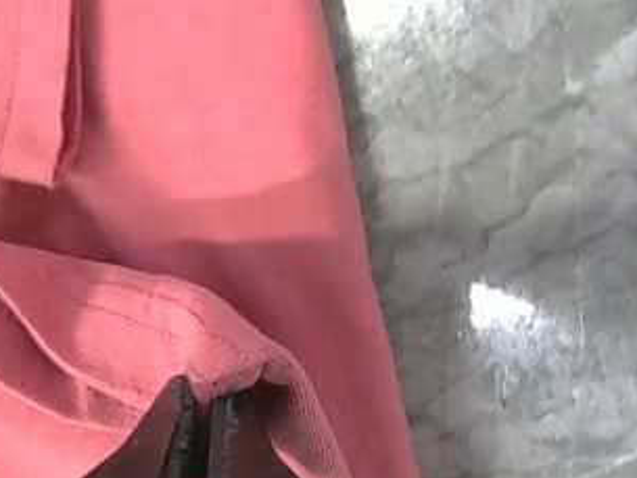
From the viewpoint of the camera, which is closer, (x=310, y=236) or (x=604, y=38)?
(x=604, y=38)

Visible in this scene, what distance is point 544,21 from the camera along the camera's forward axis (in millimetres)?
148

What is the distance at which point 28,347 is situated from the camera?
0.625 feet

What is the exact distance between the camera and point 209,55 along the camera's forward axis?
168 mm

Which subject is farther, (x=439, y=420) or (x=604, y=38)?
(x=439, y=420)

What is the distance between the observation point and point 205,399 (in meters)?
0.129

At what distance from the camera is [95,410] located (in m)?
0.185

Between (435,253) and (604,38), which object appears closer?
(604,38)

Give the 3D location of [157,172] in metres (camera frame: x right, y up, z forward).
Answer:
(-0.036, 0.015, 0.181)

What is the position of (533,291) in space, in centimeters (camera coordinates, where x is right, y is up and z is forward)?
(4.2, -1.1, 16.5)

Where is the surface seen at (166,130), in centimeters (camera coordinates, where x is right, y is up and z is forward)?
(-3.3, 2.3, 17.7)

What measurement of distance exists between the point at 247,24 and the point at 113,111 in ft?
0.126

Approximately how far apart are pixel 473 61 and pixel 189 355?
0.076 m

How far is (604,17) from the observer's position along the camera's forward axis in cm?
14.5

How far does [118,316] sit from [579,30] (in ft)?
0.343

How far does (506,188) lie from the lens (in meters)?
0.161

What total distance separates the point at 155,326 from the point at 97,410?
3.4 cm

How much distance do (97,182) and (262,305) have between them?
0.049 meters

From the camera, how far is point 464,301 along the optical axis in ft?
0.563

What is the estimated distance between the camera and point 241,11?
0.534 ft
